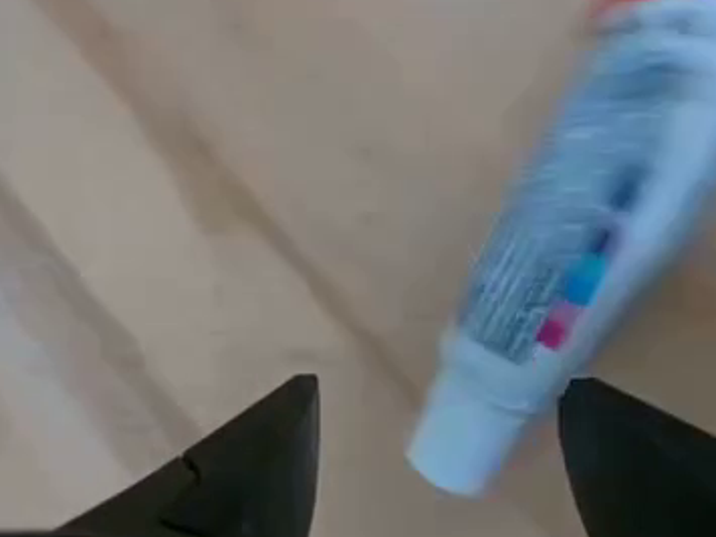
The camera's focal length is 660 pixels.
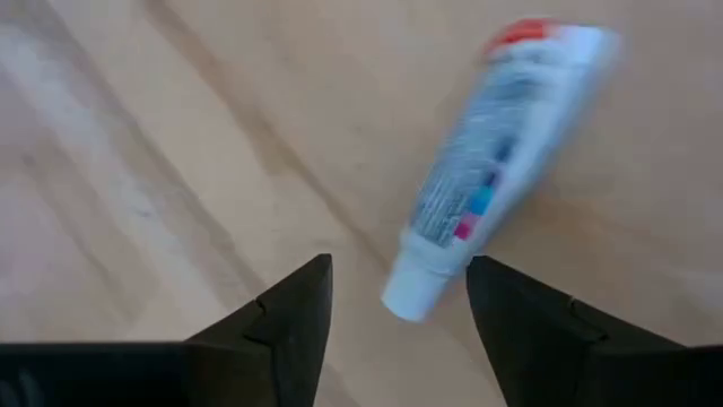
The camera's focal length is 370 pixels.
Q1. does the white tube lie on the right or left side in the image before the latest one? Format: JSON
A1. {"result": "right"}

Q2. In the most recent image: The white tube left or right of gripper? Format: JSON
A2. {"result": "right"}

